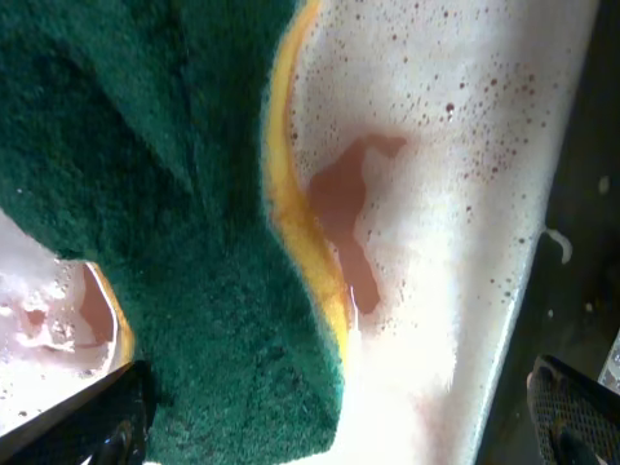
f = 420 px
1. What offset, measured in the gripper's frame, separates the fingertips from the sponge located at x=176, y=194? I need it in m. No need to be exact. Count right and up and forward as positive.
(-0.03, +0.04, +0.01)
